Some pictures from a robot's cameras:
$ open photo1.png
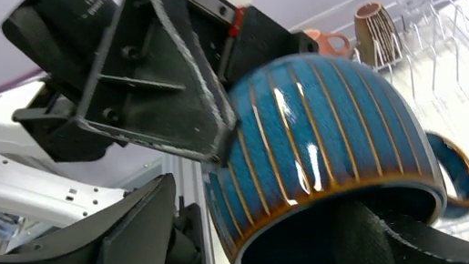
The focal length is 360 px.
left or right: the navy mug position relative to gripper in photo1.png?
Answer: Right.
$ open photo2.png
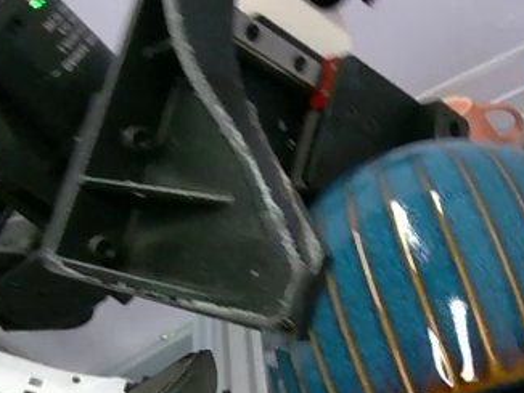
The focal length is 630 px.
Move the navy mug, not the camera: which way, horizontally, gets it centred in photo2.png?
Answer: Left.
